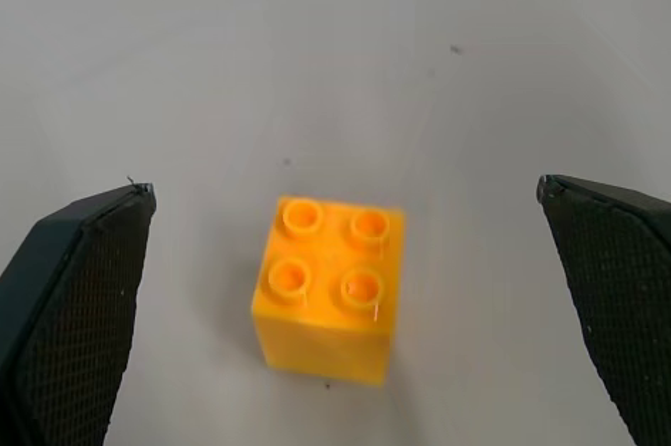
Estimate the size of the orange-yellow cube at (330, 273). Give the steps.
True size ≈ 4.5 cm
Edges: (314, 374), (341, 205)
Apparent size = √((341 - 314)² + (374 - 205)²) = 171 px
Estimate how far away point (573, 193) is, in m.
0.090
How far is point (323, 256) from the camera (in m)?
0.131
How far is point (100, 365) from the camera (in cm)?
7.3
